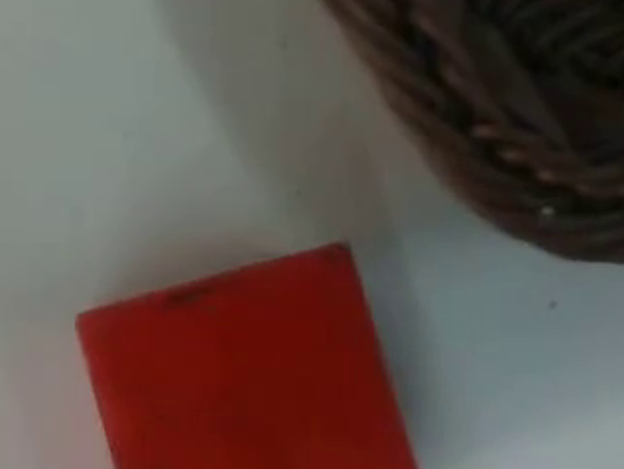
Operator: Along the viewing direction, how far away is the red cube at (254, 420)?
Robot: ~20.0 cm
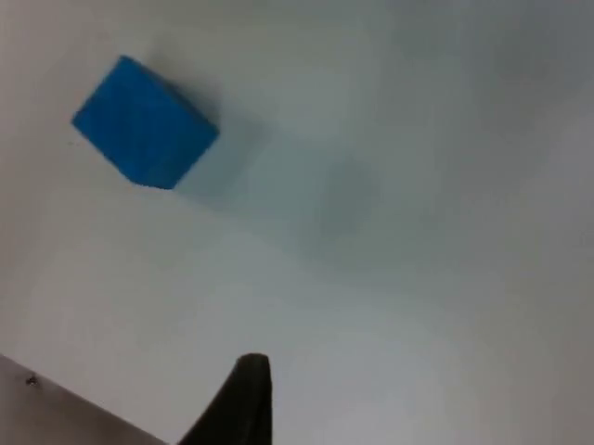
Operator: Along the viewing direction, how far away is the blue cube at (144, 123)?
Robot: ~29.8 cm
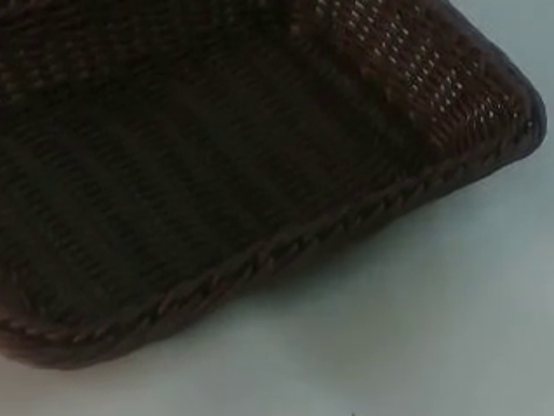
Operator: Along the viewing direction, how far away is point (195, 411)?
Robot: ~45.1 cm
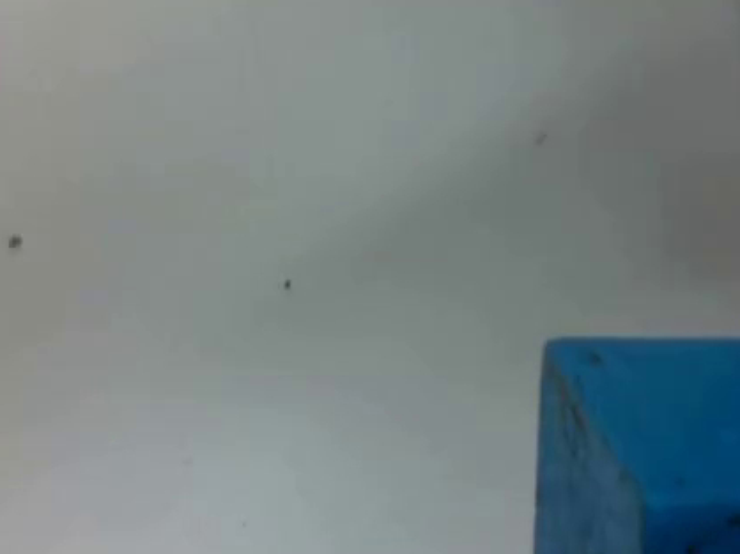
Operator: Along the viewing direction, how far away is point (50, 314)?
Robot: ~26.7 cm
